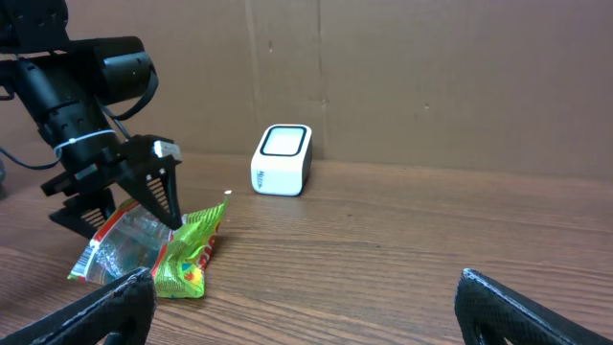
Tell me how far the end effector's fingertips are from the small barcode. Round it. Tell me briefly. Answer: About 34 cm from the small barcode.
